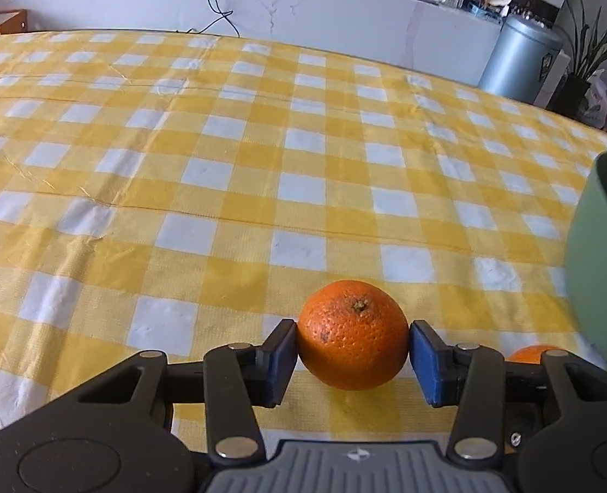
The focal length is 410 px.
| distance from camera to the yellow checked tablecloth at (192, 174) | 25.5cm. |
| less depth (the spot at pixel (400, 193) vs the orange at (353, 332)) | The orange at (353, 332). |
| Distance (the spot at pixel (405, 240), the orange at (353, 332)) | 12.6cm. |
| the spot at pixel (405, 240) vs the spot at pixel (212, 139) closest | The spot at pixel (405, 240). |
